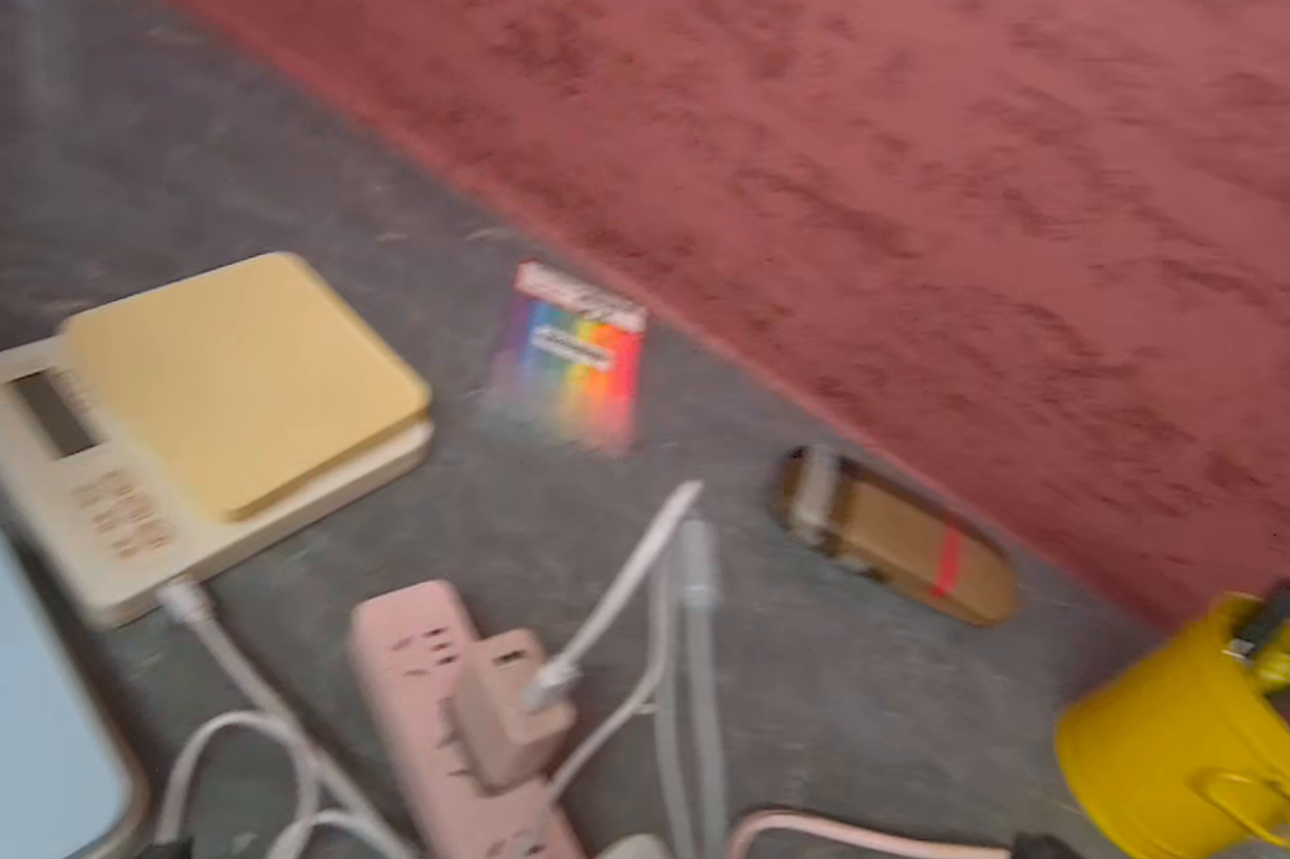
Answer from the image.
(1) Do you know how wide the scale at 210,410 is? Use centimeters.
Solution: around 17.6cm
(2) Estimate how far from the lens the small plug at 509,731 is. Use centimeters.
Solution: around 29.8cm
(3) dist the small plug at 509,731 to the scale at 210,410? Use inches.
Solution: around 7.8in
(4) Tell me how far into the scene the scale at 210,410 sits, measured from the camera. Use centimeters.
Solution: around 38.3cm
